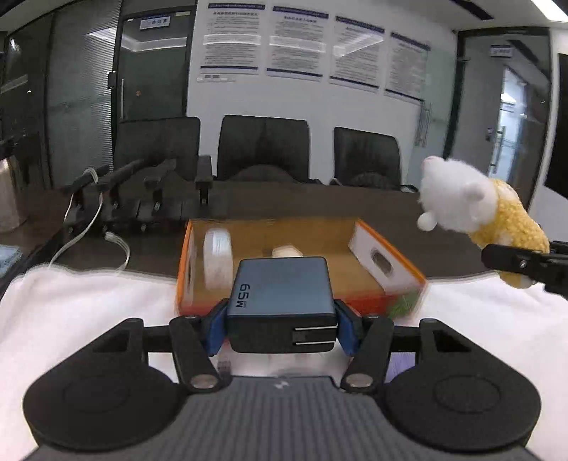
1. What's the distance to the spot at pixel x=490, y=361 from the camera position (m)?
~0.05m
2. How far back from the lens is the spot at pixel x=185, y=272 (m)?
~0.31m
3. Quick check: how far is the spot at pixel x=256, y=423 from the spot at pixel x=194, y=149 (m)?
~1.38m
